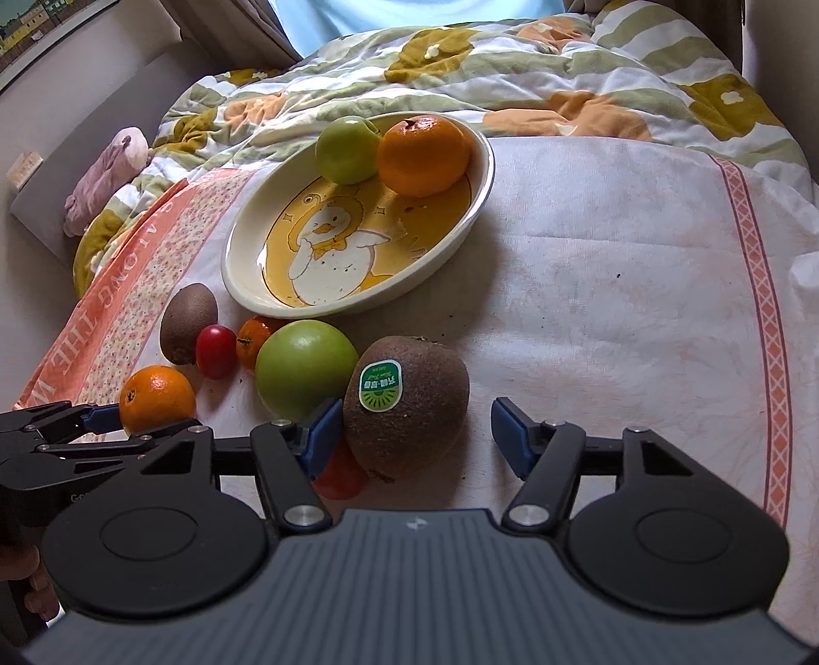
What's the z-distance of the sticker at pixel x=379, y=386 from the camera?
Roughly 0.129 meters
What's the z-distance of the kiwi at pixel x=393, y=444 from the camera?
Roughly 0.123 meters
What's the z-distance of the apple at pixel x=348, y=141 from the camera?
Roughly 0.259 meters
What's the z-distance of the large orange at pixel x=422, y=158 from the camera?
Roughly 0.224 meters
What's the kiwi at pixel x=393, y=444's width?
Roughly 0.043 meters
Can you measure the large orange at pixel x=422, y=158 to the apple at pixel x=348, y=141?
Roughly 0.071 meters
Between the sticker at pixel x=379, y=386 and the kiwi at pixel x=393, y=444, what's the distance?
Roughly 0.020 meters
